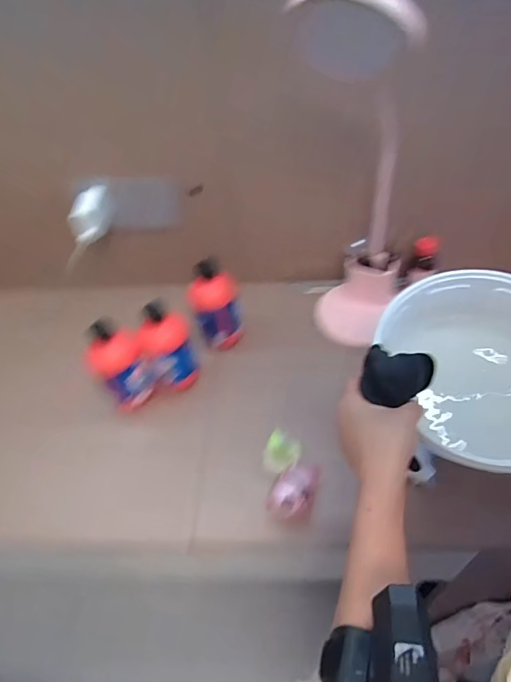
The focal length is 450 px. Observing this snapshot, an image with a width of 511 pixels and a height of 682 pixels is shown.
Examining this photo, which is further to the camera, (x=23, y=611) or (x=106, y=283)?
(x=23, y=611)

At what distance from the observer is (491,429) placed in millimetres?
502

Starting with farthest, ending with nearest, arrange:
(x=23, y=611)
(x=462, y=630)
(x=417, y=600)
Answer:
(x=23, y=611) > (x=462, y=630) > (x=417, y=600)

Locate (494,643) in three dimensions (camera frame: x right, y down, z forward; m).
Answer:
(0.411, 0.520, 0.754)

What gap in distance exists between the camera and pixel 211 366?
2.499 feet

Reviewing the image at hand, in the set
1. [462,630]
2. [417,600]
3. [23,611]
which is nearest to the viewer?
[417,600]

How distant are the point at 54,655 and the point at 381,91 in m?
1.67

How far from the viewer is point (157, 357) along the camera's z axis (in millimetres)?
662

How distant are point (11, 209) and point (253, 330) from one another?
45.8 centimetres

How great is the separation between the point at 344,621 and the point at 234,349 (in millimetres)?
497

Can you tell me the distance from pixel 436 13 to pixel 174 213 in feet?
1.59

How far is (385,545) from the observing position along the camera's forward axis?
331 mm

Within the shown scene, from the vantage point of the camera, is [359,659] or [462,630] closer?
[359,659]

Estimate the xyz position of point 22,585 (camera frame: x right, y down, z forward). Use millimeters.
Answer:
(-741, 776, 1451)

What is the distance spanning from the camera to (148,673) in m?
1.40

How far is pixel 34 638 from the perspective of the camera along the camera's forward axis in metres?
1.38

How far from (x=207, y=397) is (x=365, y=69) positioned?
506 millimetres

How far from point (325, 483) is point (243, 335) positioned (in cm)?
28.1

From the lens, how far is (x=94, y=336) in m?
0.62

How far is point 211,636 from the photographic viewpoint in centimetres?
156.1

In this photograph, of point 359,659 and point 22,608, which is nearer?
point 359,659

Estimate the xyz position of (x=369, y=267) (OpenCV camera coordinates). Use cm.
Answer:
(19.1, -12.2, 75.4)

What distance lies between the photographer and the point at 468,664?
79.8cm
